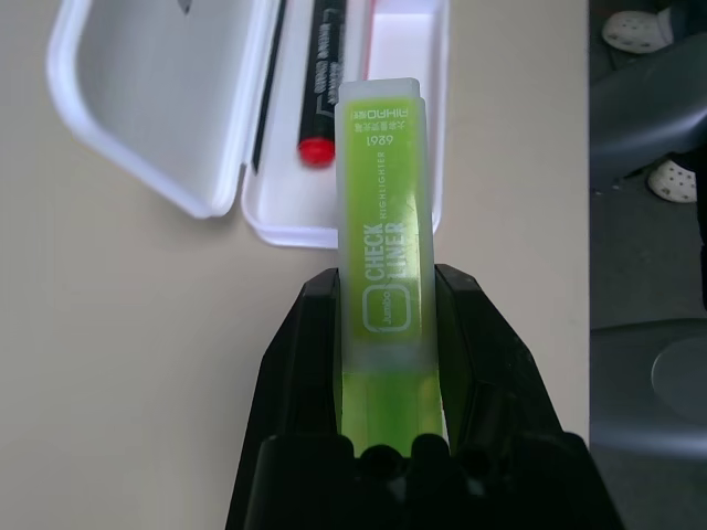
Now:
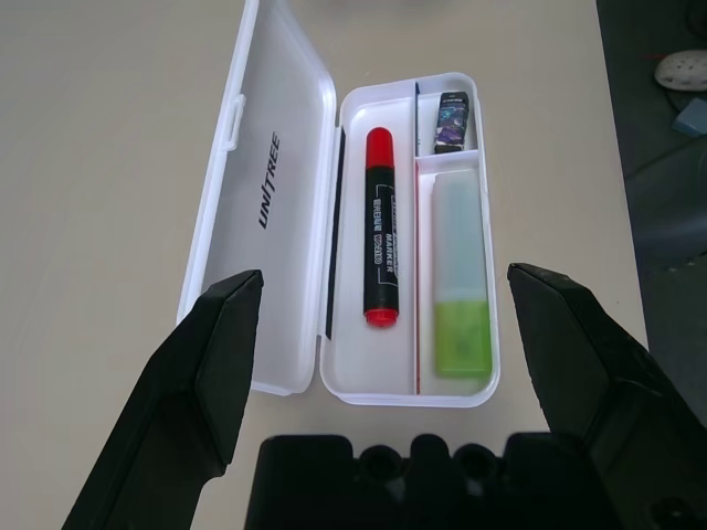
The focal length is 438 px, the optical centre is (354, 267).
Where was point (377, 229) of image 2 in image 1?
[321, 56]
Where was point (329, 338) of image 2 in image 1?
[256, 171]
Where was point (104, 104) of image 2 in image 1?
out of view
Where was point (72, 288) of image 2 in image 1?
out of view
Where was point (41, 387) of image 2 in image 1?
out of view
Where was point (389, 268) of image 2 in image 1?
[330, 100]
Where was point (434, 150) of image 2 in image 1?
out of view
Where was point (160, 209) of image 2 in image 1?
[54, 14]
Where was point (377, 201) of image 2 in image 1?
[324, 26]
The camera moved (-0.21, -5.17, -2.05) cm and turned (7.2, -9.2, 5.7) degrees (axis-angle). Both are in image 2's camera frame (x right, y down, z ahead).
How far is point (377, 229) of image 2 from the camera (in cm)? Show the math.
Match in image 1: (321, 56)
Lens distortion: small
With the camera's turn undone = (321, 56) rotated by (-7.2, 9.2, -5.7) degrees = (374, 121)
Shift in y = 121 − 229 = -108 px
Pixels from centre = 121 − 267 = -146 px
Depth = (focal length × move down − pixels from centre × move ahead) ÷ shift = (438 × (-5.17) − (-146) × (-2.05)) ÷ (-108) = (-2264.46 − 299.3) ÷ (-108) = -2563.76 ÷ (-108) = 23.7 cm
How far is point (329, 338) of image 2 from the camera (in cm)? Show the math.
Match in image 1: (256, 171)
Lens distortion: small
With the camera's turn undone = (256, 171) rotated by (-7.2, 9.2, -5.7) degrees = (323, 235)
Shift in y = 235 − 338 = -103 px
Pixels from centre = 235 − 267 = -32 px
Depth = (focal length × move down − pixels from centre × move ahead) ÷ shift = (438 × (-5.17) − (-32) × (-2.05)) ÷ (-103) = (-2264.46 − 65.6) ÷ (-103) = -2330.06 ÷ (-103) = 22.6 cm
